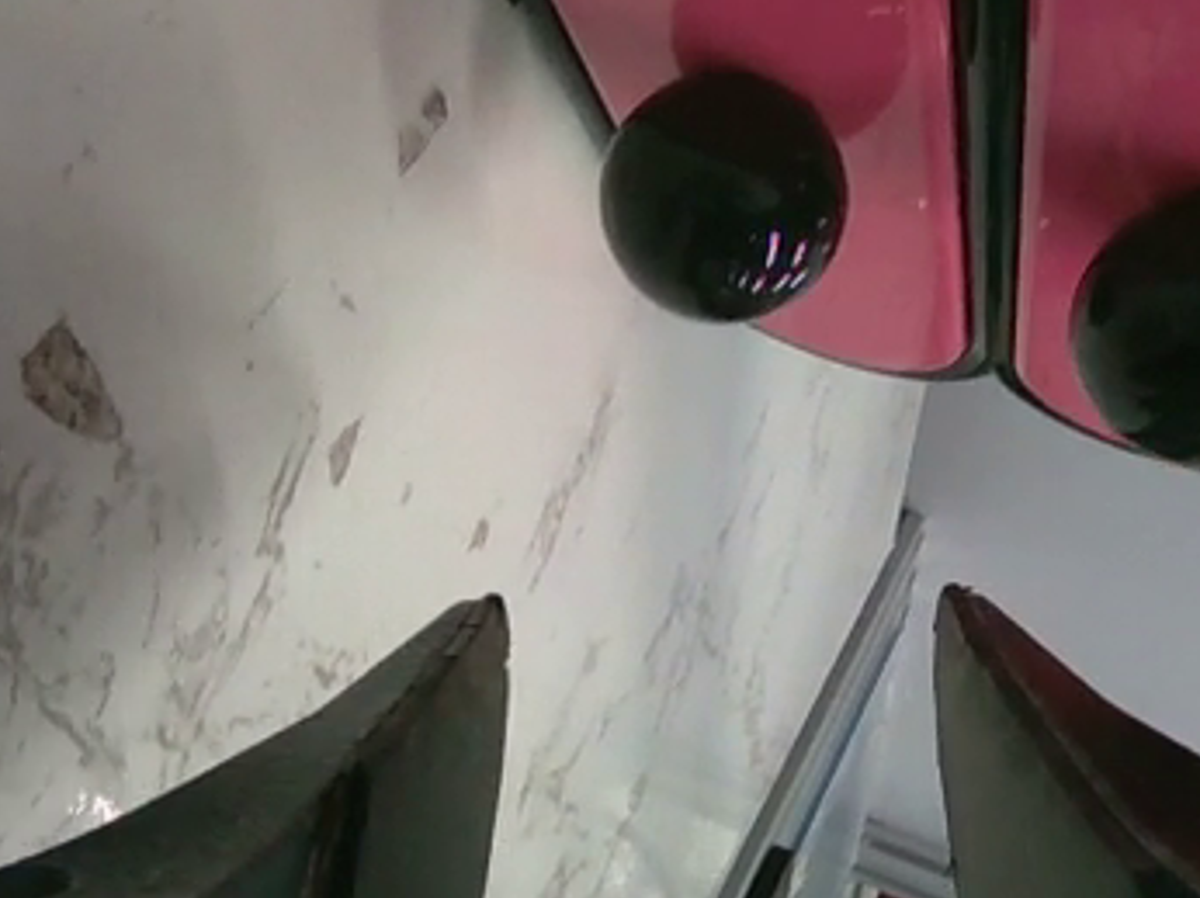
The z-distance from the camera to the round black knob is 0.157 metres.
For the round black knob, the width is 0.030 metres.
